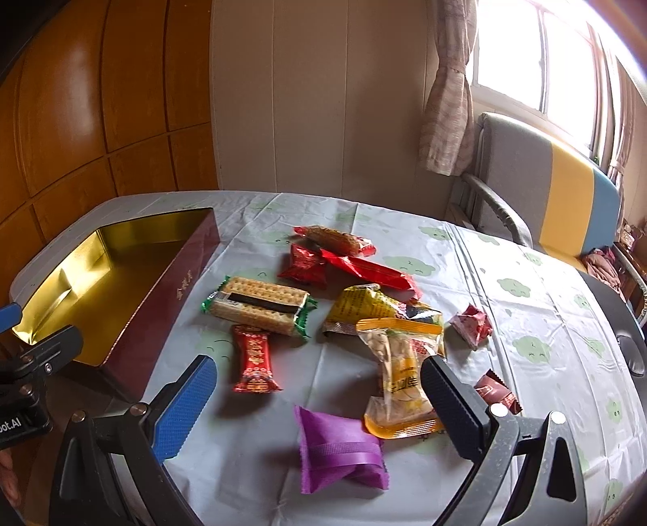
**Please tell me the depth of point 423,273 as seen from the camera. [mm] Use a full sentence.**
Seen from the camera, point 423,273 lies at a depth of 304 millimeters.

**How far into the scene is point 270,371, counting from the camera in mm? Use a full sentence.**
The distance from the camera to point 270,371 is 183 millimeters.

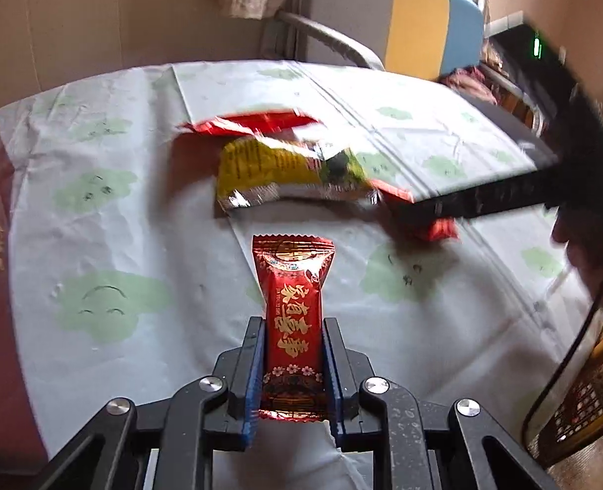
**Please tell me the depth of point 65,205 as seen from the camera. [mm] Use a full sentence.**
Seen from the camera, point 65,205 lies at a depth of 171 millimeters.

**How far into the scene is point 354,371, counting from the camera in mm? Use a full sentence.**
The distance from the camera to point 354,371 is 85 millimeters.

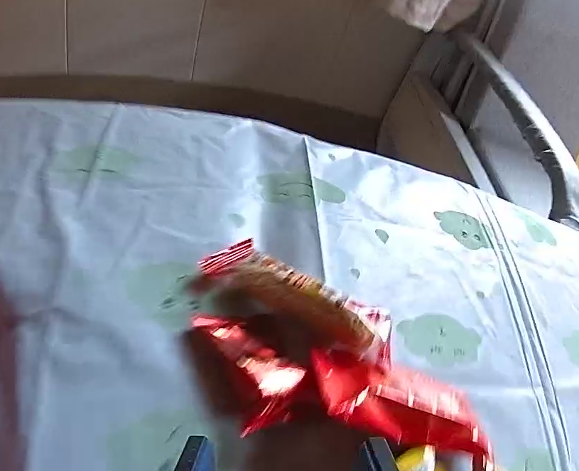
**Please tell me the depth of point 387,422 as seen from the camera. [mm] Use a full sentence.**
Seen from the camera, point 387,422 lies at a depth of 202 millimeters.

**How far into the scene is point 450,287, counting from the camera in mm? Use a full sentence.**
The distance from the camera to point 450,287 is 323 millimeters.

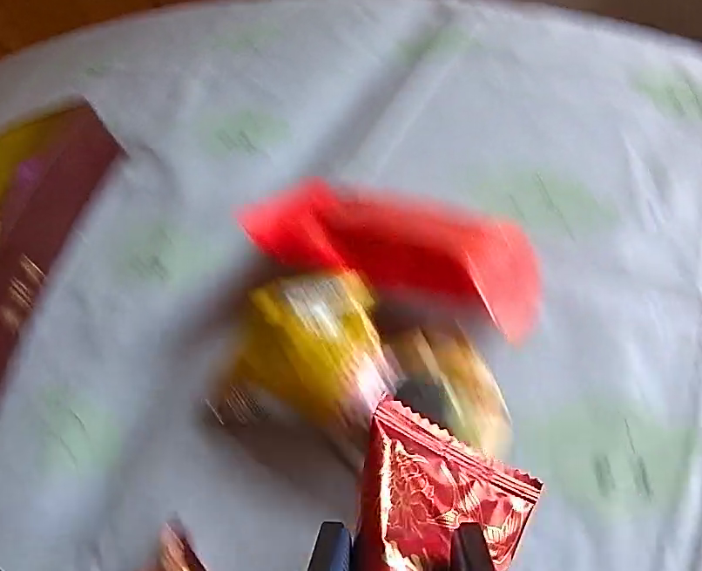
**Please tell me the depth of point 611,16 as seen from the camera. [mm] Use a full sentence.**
Seen from the camera, point 611,16 lies at a depth of 1041 millimeters.

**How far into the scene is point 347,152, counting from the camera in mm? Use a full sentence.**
The distance from the camera to point 347,152 is 281 millimeters.

